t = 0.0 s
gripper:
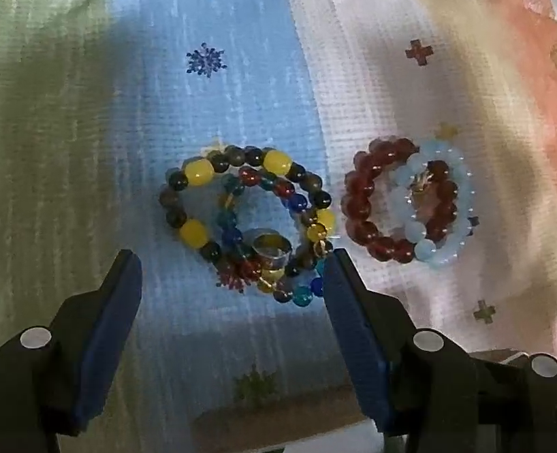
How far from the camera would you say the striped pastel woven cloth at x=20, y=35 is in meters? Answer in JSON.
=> {"result_m": 0.192}
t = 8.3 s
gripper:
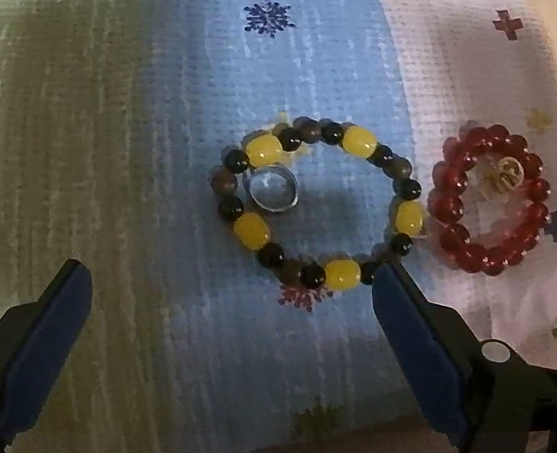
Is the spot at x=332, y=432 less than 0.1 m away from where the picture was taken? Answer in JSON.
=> {"result": false}
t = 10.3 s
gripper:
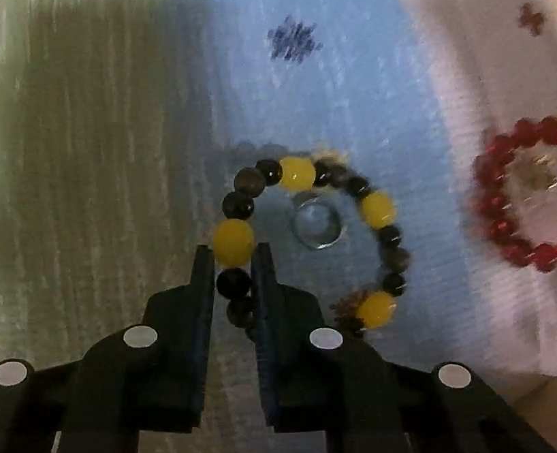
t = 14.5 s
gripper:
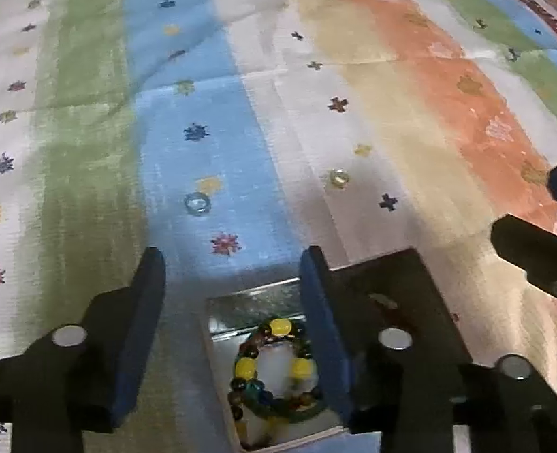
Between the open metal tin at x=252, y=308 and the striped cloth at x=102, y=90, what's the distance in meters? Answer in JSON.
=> {"result_m": 0.282}
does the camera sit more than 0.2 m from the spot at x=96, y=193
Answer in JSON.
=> {"result": true}
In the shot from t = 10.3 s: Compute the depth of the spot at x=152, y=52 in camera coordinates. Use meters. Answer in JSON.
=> {"result_m": 0.160}
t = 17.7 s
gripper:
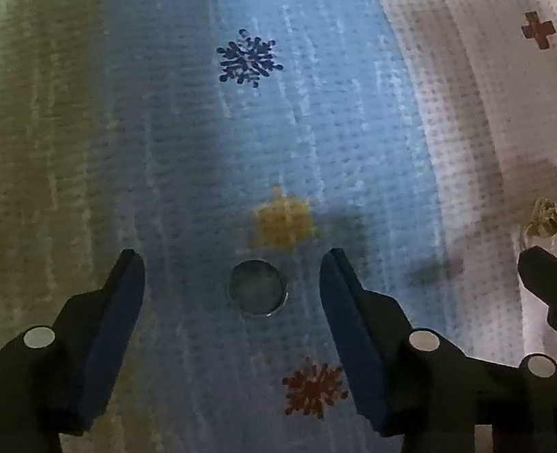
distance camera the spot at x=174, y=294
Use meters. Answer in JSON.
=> {"result_m": 0.130}
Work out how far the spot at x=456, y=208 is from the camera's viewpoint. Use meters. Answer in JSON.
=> {"result_m": 0.148}
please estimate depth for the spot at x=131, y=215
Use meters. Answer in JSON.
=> {"result_m": 0.130}
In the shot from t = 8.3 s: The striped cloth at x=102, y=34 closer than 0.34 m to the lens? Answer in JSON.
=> {"result": true}
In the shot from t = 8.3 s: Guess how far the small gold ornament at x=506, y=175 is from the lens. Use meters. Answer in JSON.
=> {"result_m": 0.184}
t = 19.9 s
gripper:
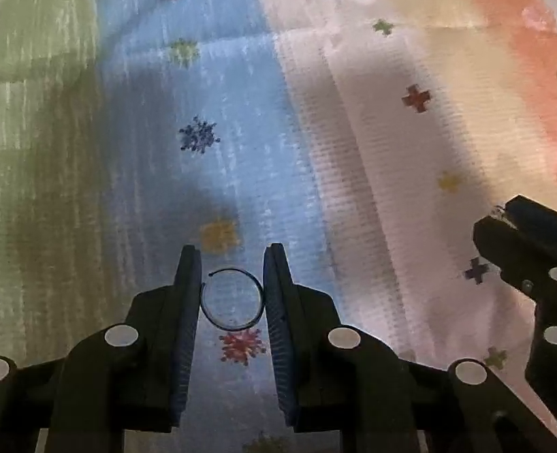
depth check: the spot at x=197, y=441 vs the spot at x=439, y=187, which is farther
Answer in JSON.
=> {"result": "spot at x=439, y=187"}
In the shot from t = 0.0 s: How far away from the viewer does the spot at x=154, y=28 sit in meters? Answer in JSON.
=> {"result_m": 0.216}
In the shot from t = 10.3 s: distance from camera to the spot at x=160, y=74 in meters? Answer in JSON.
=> {"result_m": 0.160}
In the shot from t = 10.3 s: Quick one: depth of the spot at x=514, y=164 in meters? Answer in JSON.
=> {"result_m": 0.175}
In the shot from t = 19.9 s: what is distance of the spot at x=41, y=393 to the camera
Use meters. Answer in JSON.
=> {"result_m": 0.065}
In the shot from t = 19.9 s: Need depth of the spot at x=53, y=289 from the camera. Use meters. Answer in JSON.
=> {"result_m": 0.193}
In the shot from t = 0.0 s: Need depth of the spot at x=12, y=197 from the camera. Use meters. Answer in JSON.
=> {"result_m": 0.177}
